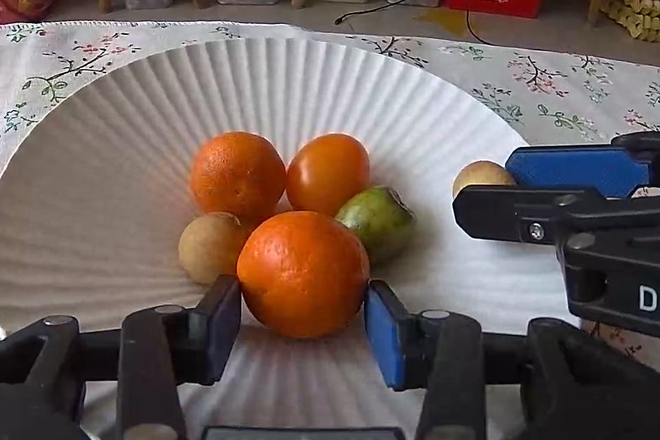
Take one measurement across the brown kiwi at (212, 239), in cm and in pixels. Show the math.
Physical size ≈ 2.6 cm
Opposite edges: (196, 282), (223, 213)
Size in the image = sqrt((223 - 196)^2 + (282 - 213)^2) = 74 px
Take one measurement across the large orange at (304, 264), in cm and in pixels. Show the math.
Physical size ≈ 3.9 cm
Opposite edges: (280, 336), (322, 213)
Size in the image = sqrt((322 - 280)^2 + (336 - 213)^2) = 130 px
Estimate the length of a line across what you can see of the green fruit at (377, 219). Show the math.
Physical size ≈ 2.6 cm
Opposite edges: (356, 194), (401, 248)
Size in the image = sqrt((401 - 356)^2 + (248 - 194)^2) = 70 px
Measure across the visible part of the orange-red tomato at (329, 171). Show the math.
Physical size ≈ 3.7 cm
Opposite edges: (291, 204), (362, 144)
Size in the image = sqrt((362 - 291)^2 + (204 - 144)^2) = 93 px
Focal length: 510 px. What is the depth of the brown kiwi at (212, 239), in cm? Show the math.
Depth = focal length * physical size / size in the image = 510 * 2.6 / 74 = 17.9 cm
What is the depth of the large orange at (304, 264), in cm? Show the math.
Depth = focal length * physical size / size in the image = 510 * 3.9 / 130 = 15.3 cm
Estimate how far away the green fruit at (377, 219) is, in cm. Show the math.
Depth = focal length * physical size / size in the image = 510 * 2.6 / 70 = 18.9 cm
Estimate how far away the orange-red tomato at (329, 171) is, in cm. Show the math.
Depth = focal length * physical size / size in the image = 510 * 3.7 / 93 = 20.3 cm
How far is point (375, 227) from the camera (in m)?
0.18
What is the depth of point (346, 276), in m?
0.14
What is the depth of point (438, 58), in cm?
35.0
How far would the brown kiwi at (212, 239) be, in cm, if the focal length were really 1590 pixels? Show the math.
Depth = focal length * physical size / size in the image = 1590 * 2.6 / 74 = 55.9 cm
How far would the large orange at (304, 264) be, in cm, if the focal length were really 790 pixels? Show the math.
Depth = focal length * physical size / size in the image = 790 * 3.9 / 130 = 23.7 cm
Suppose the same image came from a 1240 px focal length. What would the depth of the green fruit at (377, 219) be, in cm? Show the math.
Depth = focal length * physical size / size in the image = 1240 * 2.6 / 70 = 46.1 cm
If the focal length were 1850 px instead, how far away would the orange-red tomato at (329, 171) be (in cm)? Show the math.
Depth = focal length * physical size / size in the image = 1850 * 3.7 / 93 = 73.6 cm
